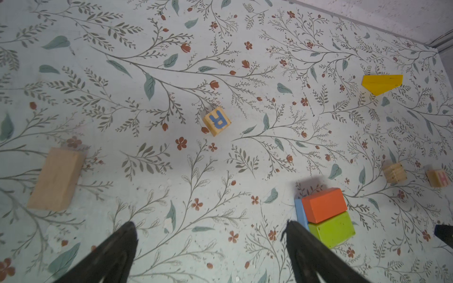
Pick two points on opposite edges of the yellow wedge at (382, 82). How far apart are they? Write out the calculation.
Actual size ≈ 3.6 cm
Edges: (382, 75), (382, 93)
Apparent size = 93 − 75 = 18 px
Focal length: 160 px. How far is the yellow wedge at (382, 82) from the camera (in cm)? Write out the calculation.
Distance = focal length × actual size / apparent size = 160 × 3.6 / 18 = 32.0 cm
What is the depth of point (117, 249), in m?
0.075
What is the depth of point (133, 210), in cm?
19.1
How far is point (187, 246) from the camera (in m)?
0.195
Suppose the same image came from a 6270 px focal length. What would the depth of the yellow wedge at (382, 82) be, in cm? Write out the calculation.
Distance = focal length × actual size / apparent size = 6270 × 3.6 / 18 = 1254.0 cm
